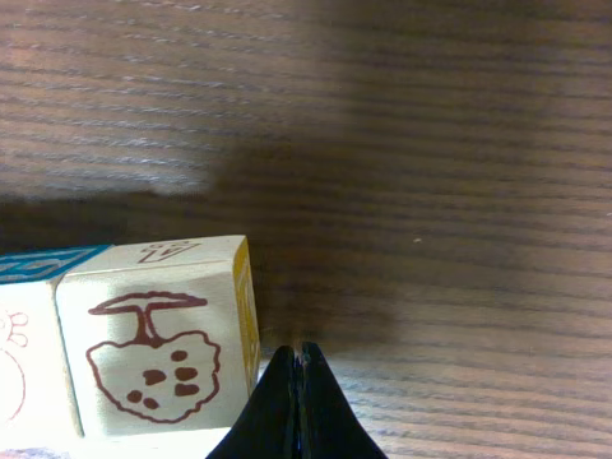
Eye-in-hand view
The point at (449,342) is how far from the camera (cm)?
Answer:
10.3 cm.
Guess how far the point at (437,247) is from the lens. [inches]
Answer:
3.9 in.
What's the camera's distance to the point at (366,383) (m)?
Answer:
0.104 m.
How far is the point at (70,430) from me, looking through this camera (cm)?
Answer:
7.3 cm.
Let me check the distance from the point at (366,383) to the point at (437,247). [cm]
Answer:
3.8 cm.
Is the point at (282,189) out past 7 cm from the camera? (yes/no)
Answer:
Yes.
